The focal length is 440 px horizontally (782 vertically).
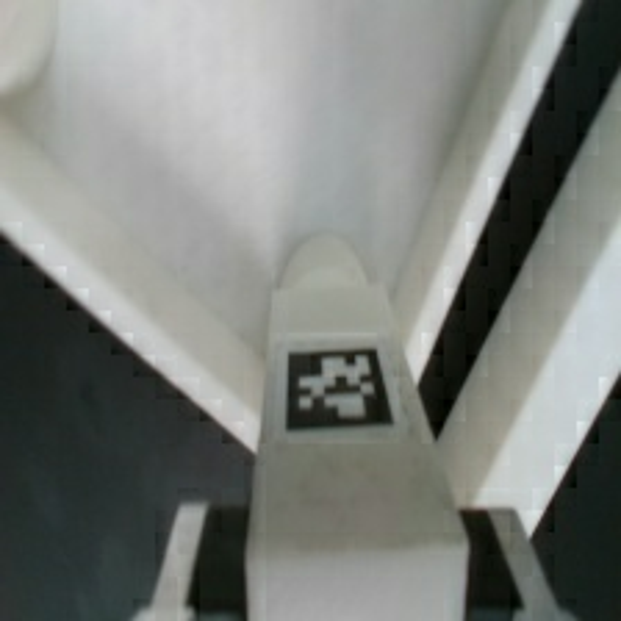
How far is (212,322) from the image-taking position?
151 millimetres

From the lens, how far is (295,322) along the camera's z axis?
3.87 inches

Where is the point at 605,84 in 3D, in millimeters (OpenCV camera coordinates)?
(97, -41, 146)

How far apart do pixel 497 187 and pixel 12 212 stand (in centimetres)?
13.3

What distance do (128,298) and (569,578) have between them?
0.181 m

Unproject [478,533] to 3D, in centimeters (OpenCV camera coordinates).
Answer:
(2.9, 2.3, 7.8)

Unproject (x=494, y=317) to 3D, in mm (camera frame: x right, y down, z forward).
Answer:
(66, 2, 161)

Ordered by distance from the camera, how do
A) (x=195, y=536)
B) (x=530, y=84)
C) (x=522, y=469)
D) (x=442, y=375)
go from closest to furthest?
(x=195, y=536) < (x=530, y=84) < (x=522, y=469) < (x=442, y=375)

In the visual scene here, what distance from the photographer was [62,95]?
0.460 ft

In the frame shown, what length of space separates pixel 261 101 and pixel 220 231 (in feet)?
0.094

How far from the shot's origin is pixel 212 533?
0.079 metres

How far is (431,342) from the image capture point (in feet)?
0.426

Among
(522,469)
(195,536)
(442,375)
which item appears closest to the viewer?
(195,536)

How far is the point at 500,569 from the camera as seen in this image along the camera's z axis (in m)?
0.074

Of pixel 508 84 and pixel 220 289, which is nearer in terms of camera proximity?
pixel 508 84

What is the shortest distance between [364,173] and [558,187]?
68 millimetres

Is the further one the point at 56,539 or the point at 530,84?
the point at 56,539

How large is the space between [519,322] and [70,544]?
174 mm

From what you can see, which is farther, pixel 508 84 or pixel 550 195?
pixel 550 195

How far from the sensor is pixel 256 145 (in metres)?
0.145

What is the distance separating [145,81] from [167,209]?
0.024 meters

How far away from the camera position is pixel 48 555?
0.569ft

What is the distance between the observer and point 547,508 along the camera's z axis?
0.176 m
